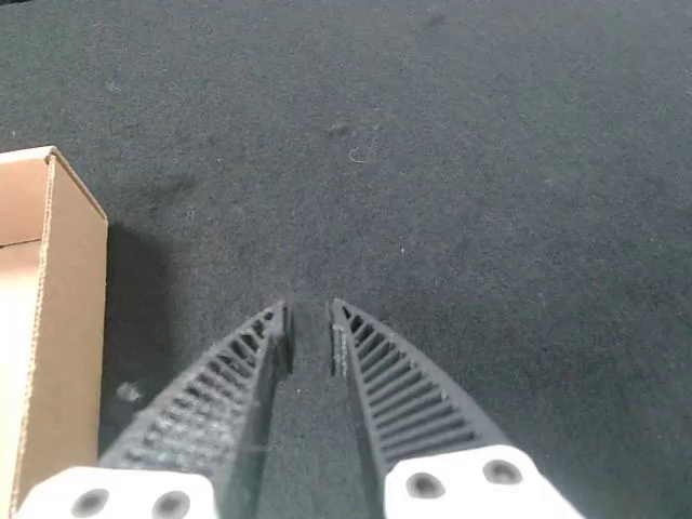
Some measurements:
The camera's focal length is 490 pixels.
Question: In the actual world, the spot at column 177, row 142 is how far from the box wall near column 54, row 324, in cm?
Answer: Close to 13.0 cm.

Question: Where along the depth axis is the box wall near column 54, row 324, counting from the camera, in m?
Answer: 0.167 m.

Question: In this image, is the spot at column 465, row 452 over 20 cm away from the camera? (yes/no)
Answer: no

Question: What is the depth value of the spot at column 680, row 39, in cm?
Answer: It's roughly 28.6 cm from the lens.

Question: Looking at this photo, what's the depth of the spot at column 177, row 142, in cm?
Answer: Maybe 26.6 cm.

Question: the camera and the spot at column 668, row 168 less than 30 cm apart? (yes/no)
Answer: yes

